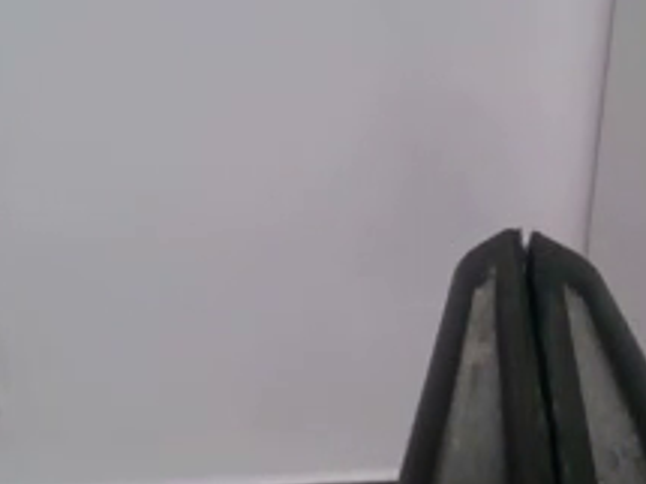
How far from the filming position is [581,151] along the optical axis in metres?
0.722

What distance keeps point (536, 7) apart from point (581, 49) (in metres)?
0.045

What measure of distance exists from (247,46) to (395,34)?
100mm

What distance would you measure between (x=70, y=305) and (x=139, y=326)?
0.185ft

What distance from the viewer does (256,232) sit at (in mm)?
777

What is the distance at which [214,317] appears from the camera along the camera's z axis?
0.831m

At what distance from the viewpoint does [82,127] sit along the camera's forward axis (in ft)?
2.385

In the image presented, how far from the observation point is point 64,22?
68.2 cm

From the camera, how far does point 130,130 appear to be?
0.727 meters

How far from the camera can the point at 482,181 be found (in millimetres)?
743

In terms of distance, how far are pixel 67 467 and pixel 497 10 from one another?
580mm

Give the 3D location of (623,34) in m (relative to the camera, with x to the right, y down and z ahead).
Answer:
(0.189, -0.130, 0.612)

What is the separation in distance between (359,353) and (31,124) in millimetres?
319

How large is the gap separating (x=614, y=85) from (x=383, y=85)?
160mm

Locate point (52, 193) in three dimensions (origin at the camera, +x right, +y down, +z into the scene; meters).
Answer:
(-0.197, -0.034, 0.761)

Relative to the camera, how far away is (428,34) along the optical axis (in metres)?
0.674

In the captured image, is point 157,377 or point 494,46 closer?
point 494,46

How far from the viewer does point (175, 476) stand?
0.946 meters

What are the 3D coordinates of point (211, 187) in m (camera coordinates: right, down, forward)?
(-0.081, -0.039, 0.755)

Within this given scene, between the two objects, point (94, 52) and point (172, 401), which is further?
point (172, 401)
